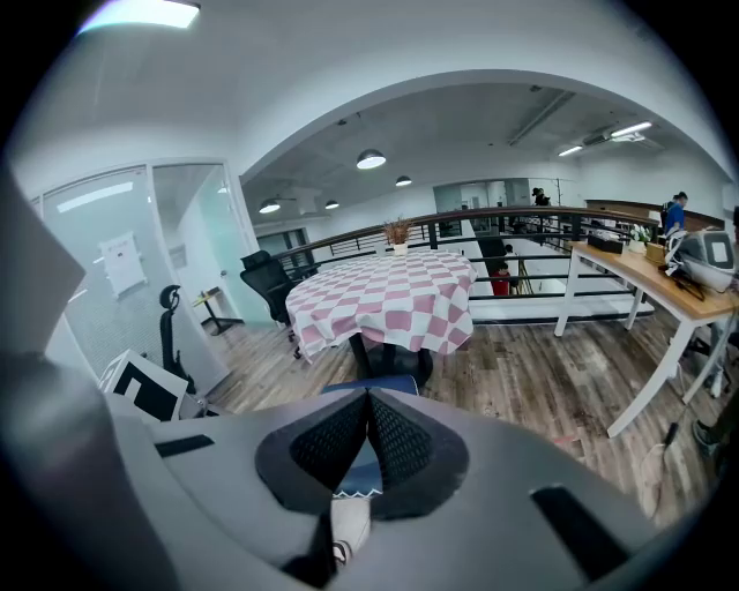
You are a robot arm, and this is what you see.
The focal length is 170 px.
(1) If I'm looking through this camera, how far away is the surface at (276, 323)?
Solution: approximately 88.2 in
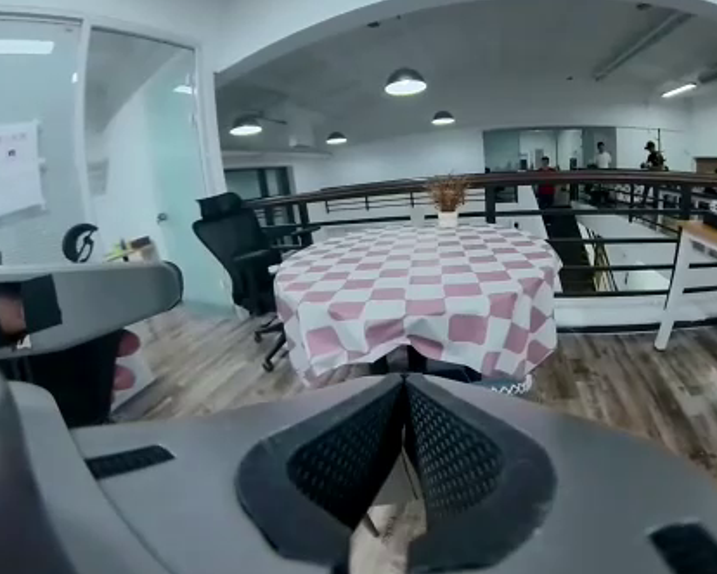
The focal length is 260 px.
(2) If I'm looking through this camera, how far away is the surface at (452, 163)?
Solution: approximately 194.7 in
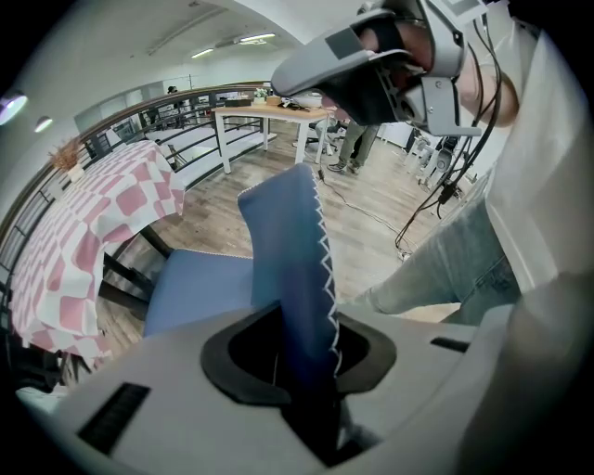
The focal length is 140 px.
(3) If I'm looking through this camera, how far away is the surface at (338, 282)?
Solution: approximately 36.4 in
